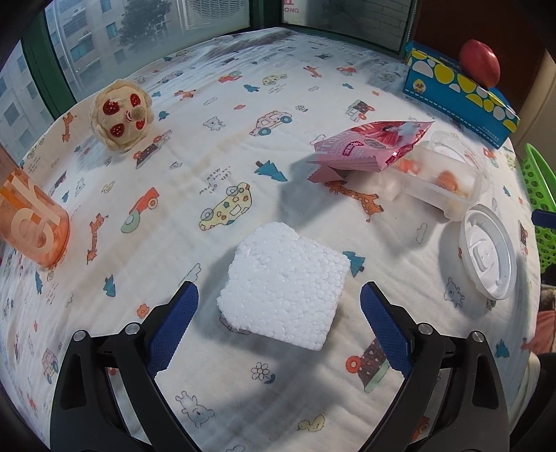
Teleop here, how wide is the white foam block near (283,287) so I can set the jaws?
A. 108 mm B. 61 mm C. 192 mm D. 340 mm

B

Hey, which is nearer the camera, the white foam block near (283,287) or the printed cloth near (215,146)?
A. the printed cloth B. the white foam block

B

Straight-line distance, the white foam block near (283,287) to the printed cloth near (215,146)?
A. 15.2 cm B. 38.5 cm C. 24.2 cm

A

